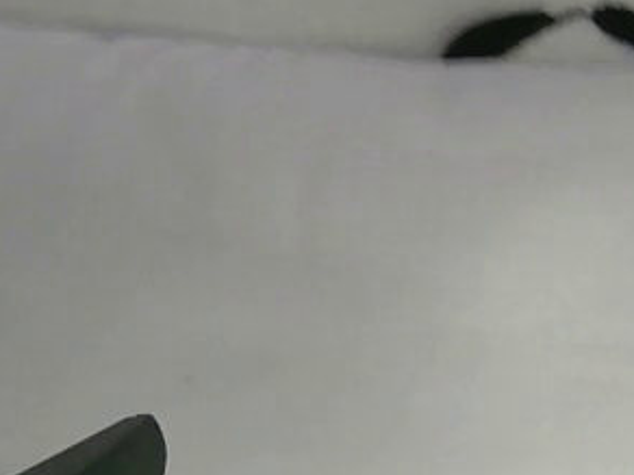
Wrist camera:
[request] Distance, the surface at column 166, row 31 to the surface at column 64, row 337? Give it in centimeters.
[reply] ~14 centimeters
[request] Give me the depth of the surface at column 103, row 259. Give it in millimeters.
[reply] It's 362 millimeters away.
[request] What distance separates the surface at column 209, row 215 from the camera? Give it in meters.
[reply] It's roughly 0.36 meters from the lens.
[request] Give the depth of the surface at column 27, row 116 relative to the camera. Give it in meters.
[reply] The surface at column 27, row 116 sits about 0.37 meters away.
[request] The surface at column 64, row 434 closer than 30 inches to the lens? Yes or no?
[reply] Yes.
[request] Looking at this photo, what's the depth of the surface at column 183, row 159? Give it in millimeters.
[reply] Roughly 362 millimeters from the viewpoint.
